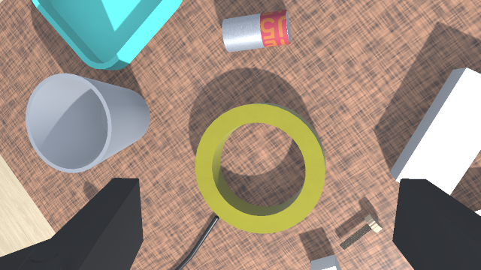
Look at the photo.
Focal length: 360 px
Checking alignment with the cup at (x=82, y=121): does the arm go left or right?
left
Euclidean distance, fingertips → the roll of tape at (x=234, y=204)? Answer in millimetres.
194
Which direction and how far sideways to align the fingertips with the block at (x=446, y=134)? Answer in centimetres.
right: 13.3
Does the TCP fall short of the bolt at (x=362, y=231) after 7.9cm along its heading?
Yep.
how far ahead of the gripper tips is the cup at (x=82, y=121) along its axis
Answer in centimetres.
21.0
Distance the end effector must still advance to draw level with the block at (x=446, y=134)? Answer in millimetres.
136
